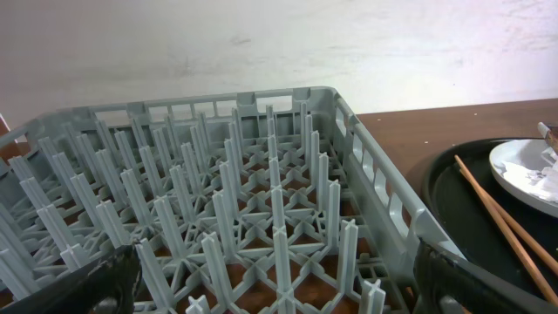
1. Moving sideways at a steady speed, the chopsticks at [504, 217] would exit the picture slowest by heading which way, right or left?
left
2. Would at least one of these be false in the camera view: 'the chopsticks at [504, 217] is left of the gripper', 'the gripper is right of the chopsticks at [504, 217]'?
yes
